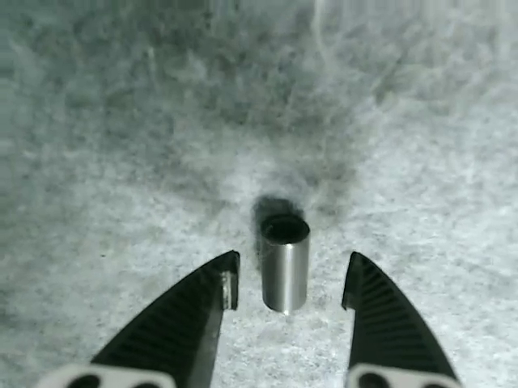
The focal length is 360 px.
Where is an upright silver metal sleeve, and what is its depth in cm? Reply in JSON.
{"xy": [286, 262], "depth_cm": 12.6}
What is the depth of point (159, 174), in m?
0.139
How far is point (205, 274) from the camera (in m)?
0.112
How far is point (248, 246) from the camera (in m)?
0.155
